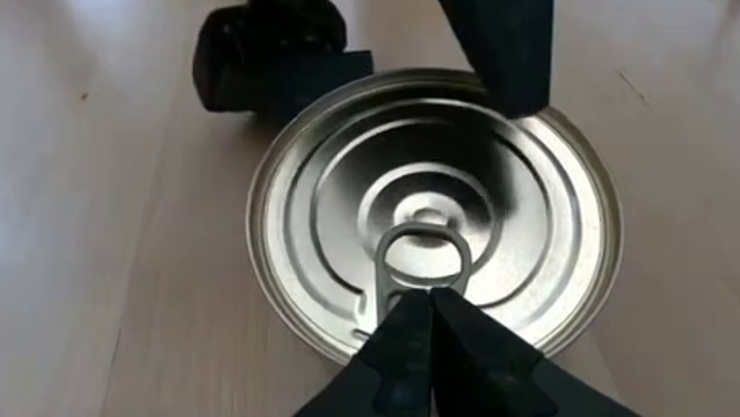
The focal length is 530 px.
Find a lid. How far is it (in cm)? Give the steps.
Position in the image: (399, 154)
Edge pixels: (249, 221), (618, 206)
Span in pixels = √((618 − 249)² + (221 − 206)²) = 369 px
Real span ≈ 8.6 cm
Depth = focal length × real span / span in pixels = 530 × 8.6 / 369 = 12.4 cm
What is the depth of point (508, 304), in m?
0.115
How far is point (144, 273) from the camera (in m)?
0.164
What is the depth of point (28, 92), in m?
0.235
